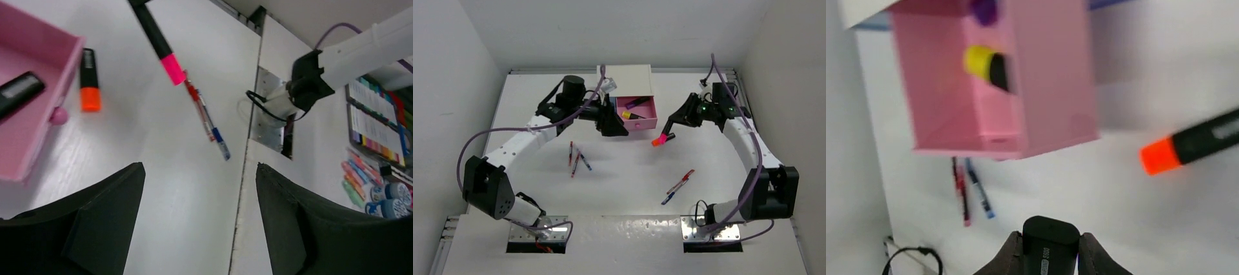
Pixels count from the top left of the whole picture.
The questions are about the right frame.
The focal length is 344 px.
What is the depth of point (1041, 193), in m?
0.423
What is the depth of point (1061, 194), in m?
0.399
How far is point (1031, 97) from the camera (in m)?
0.194
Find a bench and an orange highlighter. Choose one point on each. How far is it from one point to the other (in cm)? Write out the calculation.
Bench: pixel (1228, 45), depth ≈ 24.4 cm
Orange highlighter: pixel (1208, 138), depth ≈ 25.6 cm
Gap across the image ≈ 6.6 cm
Depth gap = 25.6 - 24.4 = 1.2 cm
Distance = sqrt(gap across the image^2 + depth gap^2) = sqrt(6.6^2 + 1.2^2) = 6.7 cm
